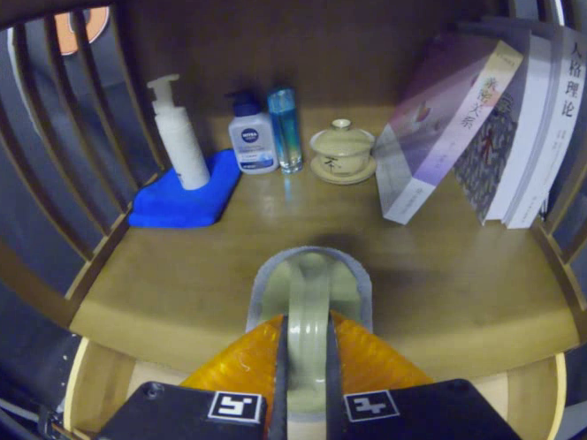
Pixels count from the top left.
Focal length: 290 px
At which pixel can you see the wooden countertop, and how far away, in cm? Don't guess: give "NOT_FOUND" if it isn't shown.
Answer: x=440, y=297, 22 cm
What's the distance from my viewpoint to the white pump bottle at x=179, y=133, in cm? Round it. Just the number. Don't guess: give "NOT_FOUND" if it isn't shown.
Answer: 33
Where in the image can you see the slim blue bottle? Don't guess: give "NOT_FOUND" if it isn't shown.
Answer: x=285, y=129
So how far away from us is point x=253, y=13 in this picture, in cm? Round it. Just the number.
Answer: 26
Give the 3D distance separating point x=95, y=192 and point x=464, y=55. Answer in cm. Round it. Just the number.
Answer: 46
